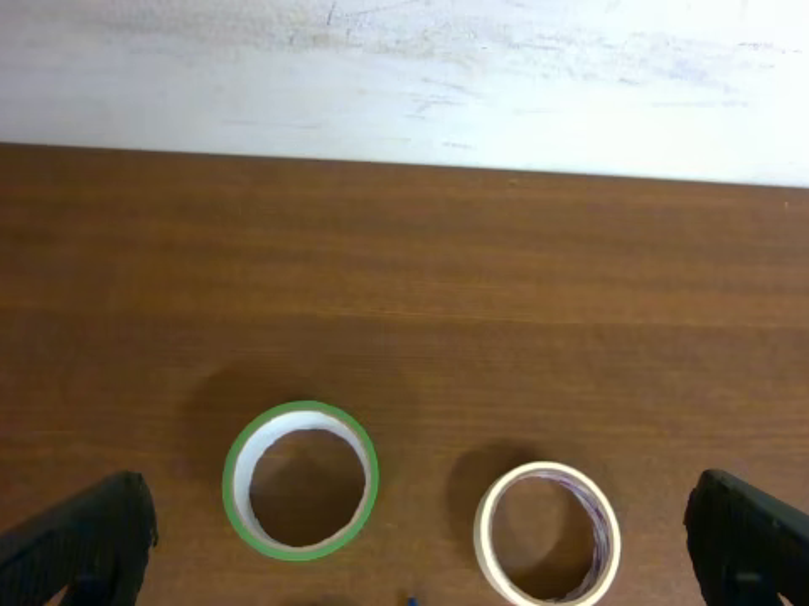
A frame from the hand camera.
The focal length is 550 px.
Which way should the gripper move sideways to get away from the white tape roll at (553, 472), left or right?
left
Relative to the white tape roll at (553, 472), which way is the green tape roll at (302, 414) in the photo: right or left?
left
